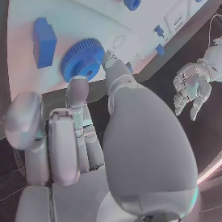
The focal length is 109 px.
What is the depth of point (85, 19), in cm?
9.0
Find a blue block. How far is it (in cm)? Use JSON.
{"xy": [43, 43], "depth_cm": 5.7}
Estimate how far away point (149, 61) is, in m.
0.370
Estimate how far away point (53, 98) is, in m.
0.177
